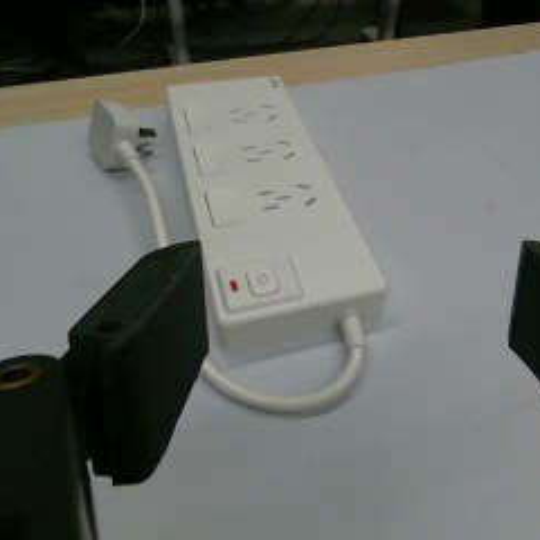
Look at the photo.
The true width of the power strip at pixel <293, 275> is 0.082 m.
In camera coordinates, the plug at pixel <115, 124> has a depth of 0.298 m.
